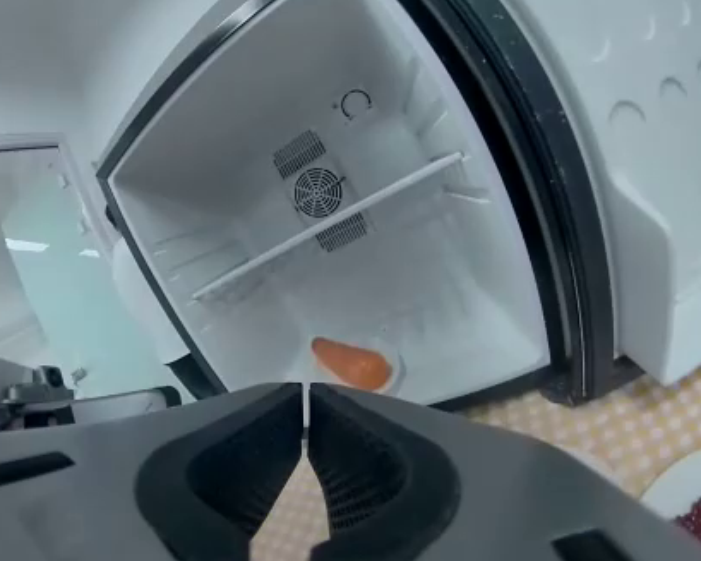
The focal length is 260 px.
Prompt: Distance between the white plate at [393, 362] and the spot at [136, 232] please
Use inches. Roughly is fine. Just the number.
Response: 15

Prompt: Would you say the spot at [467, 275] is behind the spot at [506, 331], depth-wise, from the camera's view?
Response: yes

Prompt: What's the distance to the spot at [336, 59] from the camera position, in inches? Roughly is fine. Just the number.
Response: 11

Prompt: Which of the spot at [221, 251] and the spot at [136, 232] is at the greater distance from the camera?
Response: spot at [221, 251]

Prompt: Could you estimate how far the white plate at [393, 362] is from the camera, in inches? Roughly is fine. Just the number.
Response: 13

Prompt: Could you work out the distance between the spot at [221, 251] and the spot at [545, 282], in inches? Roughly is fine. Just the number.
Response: 17

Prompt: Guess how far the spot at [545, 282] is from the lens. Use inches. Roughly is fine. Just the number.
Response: 8

